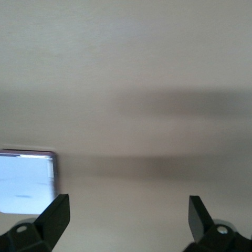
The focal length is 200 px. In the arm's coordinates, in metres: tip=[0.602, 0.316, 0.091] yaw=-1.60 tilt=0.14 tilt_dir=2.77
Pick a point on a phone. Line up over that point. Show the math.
Phone: pixel (22, 181)
Spot straight below the gripper: (138, 156)
Gap right in the image ≈ -0.142 m
Gap up in the image ≈ -0.025 m
Image right, in the arm's axes = (cos(yaw), sin(yaw)) = (cos(-1.60), sin(-1.60)) = (-0.029, -1.000)
Image up, in the arm's axes = (-sin(yaw), cos(yaw)) = (1.000, -0.029)
Move = gap right × image right + gap up × image up = -0.142 × (-0.029, -1.000) + (-0.025) × (1.000, -0.029) = (-0.021, 0.143) m
Goal = tip + move = (0.602, 0.316) + (-0.021, 0.143) = (0.581, 0.459) m
Distance to move = √((-0.021)² + 0.143²) = 0.145 m
Already lined up (within 0.02 m)? 0.145 ≥ 0.02, so no
